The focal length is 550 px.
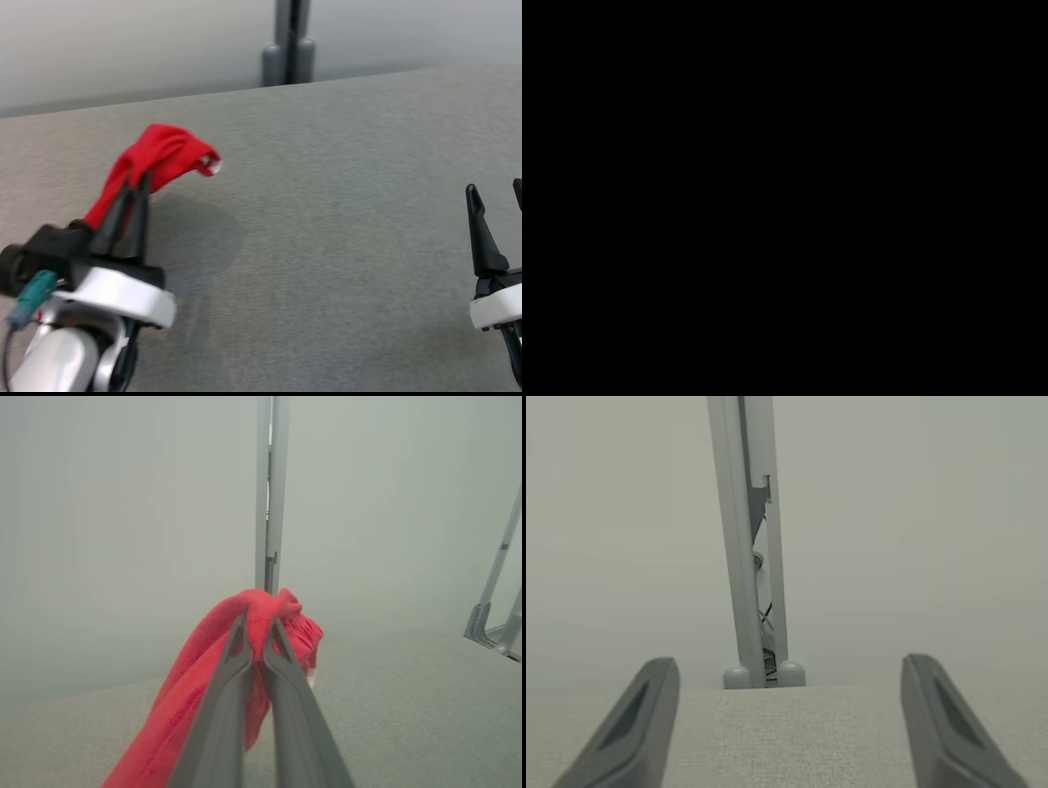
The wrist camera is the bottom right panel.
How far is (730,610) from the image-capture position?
753 mm

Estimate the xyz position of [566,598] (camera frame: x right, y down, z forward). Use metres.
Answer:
(-0.295, 0.010, 0.739)

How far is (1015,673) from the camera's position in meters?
0.78

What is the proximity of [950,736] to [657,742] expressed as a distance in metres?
0.05

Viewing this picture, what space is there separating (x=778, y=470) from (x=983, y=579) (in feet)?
0.99

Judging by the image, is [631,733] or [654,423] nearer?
[631,733]

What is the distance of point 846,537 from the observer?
717 millimetres

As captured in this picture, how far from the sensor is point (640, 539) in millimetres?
713

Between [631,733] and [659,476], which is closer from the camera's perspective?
[631,733]

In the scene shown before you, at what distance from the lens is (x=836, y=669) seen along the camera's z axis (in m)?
0.79

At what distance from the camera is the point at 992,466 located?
680 mm

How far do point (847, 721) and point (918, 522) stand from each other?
361 mm

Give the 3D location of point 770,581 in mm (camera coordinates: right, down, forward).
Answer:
(-24, -12, 748)

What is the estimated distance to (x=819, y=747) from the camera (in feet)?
1.28

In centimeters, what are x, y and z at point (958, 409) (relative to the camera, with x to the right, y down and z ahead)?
(19.8, -21.0, 65.8)

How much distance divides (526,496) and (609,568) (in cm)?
13.1

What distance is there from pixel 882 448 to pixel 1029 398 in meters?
0.17

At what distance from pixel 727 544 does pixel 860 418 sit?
0.731ft

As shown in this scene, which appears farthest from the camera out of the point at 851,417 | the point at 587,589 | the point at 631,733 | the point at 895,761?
the point at 587,589

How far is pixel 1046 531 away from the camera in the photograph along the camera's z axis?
0.71m

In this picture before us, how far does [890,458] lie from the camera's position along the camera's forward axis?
67.9 cm

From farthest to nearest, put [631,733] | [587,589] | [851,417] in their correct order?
1. [587,589]
2. [851,417]
3. [631,733]

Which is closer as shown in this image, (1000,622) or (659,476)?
(659,476)
